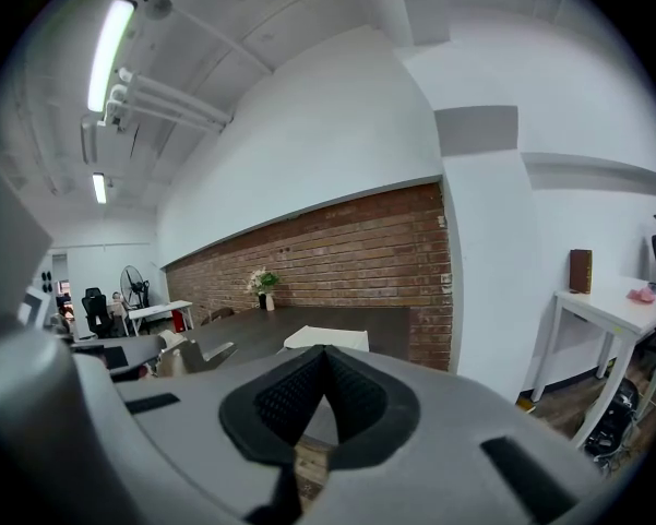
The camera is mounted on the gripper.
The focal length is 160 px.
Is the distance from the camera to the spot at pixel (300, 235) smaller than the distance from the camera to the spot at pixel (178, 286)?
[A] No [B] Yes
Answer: [B] Yes
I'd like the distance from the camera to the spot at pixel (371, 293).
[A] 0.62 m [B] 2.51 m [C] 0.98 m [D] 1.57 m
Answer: [C] 0.98 m
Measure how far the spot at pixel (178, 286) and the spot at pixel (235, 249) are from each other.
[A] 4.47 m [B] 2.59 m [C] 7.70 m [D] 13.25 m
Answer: [B] 2.59 m
